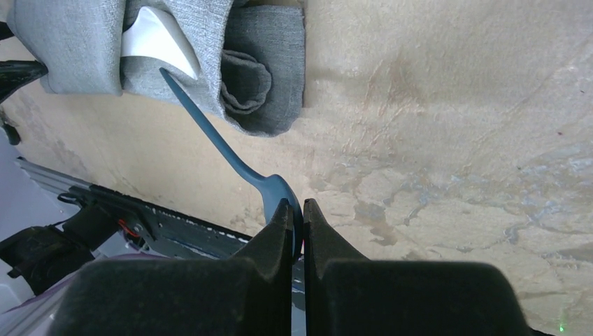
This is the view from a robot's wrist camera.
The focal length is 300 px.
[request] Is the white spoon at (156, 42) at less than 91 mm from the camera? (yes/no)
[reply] no
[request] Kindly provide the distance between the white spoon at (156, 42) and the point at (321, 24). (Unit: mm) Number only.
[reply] 99
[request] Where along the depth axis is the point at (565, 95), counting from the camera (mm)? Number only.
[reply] 130
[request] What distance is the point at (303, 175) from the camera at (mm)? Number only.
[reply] 242
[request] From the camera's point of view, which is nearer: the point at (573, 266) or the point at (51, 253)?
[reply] point at (573, 266)
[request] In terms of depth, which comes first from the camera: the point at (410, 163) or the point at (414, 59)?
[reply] point at (414, 59)
